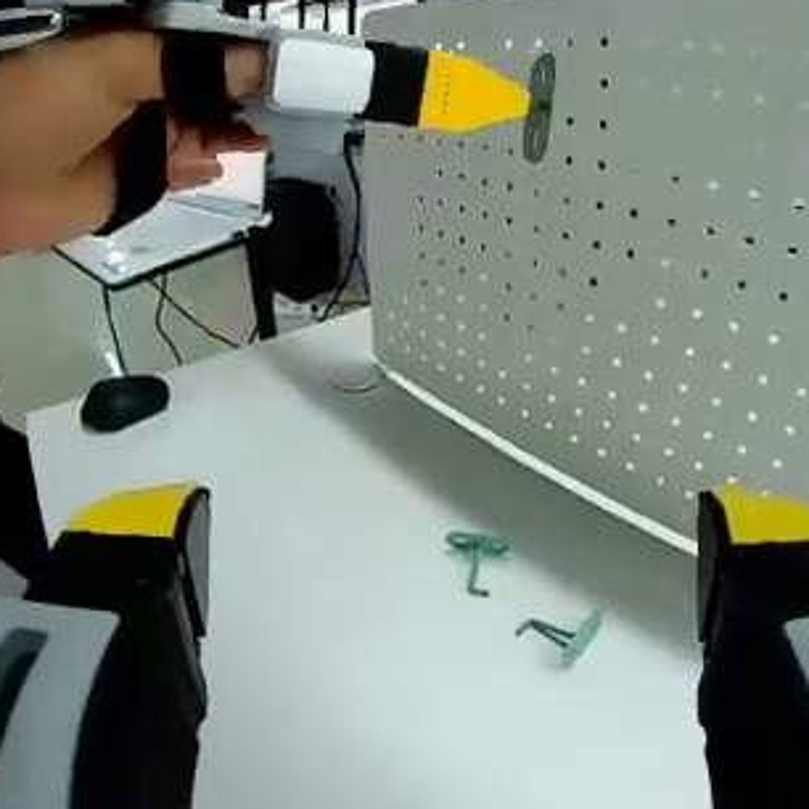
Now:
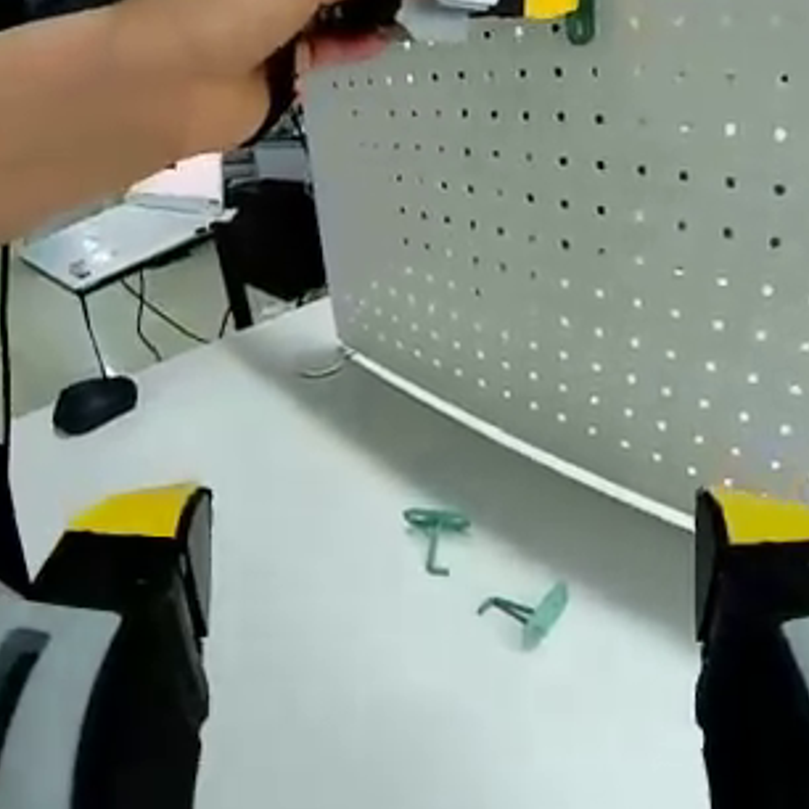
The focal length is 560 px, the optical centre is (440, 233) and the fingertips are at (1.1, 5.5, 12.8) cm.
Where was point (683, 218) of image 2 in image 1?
[705, 268]
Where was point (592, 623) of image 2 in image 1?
[627, 649]
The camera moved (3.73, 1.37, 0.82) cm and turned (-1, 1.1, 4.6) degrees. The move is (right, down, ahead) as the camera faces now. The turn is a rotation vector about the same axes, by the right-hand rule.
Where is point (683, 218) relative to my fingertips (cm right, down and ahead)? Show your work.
In image 1: (705, 268)
Lens distortion: too large to triangulate
Estimated depth ≈ 27.2 cm
Right of the camera ≈ 12.6 cm
Down from the camera ≈ -0.8 cm
Offset = (right, down, depth) − fingertips = (12.6, -0.8, 27.2) − (1.1, 5.5, 12.8) = (11.5, -6.3, 14.4) cm
Between the fingers? no
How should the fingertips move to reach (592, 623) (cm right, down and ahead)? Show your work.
In image 1: (627, 649)
Lens distortion: too large to triangulate
Estimated depth ≈ 25.1 cm
Right of the camera ≈ 8.5 cm
Down from the camera ≈ 22.0 cm
Offset = (right, down, depth) − fingertips = (8.5, 22.0, 25.1) − (1.1, 5.5, 12.8) = (7.4, 16.5, 12.3) cm
Between the fingers? no
